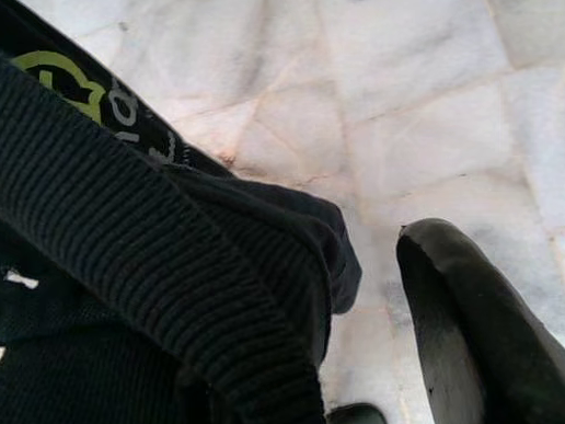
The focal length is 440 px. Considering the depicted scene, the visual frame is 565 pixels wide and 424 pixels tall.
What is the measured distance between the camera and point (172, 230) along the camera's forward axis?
0.220 feet

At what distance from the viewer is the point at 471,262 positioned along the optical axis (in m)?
0.07

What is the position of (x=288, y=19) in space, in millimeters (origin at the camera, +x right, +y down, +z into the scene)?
(12, -386, 864)

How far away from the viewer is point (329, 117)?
0.78 meters

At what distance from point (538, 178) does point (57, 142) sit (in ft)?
2.37

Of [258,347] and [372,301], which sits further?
[372,301]

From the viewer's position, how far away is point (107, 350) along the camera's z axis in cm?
8.5

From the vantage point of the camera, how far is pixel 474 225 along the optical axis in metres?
0.66

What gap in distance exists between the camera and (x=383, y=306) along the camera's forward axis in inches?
25.52

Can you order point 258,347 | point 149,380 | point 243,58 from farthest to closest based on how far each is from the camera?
point 243,58
point 149,380
point 258,347

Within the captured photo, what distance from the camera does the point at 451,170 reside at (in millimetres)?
689

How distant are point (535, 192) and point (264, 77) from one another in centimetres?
51.3

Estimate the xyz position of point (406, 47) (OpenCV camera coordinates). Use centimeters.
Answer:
(22.2, -29.4, 77.1)

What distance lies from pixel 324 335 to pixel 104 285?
48mm

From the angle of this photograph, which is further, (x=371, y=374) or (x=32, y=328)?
(x=371, y=374)

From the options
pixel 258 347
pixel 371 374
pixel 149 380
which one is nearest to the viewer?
pixel 258 347

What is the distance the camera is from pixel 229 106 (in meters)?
0.84

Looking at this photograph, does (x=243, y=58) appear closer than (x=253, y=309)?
No

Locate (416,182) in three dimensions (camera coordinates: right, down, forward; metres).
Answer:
(0.215, -0.047, 0.699)

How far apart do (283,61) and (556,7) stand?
0.48 metres

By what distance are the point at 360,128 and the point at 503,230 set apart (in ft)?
0.92

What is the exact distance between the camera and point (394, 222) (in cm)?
69.0

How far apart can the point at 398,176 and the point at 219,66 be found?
43.2 centimetres
